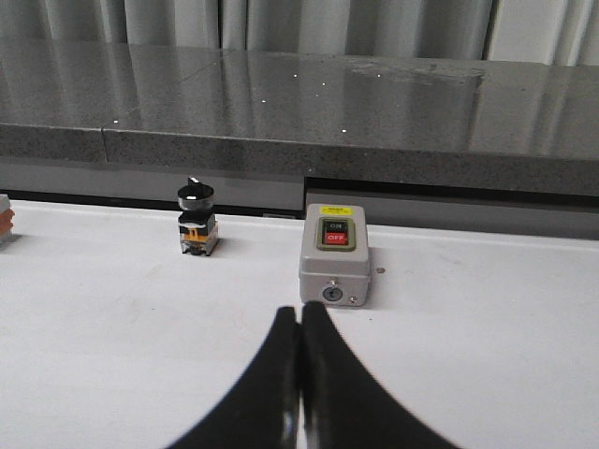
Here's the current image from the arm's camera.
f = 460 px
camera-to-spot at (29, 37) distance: 43.3 inches
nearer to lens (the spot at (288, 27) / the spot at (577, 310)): The spot at (577, 310)
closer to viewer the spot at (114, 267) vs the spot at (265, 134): The spot at (114, 267)
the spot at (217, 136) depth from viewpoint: 19.1 inches
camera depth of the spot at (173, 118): 21.3 inches
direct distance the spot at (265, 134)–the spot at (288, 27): 25.3 inches
